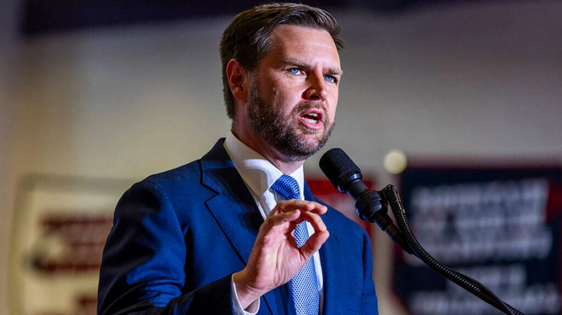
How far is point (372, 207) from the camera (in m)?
4.309
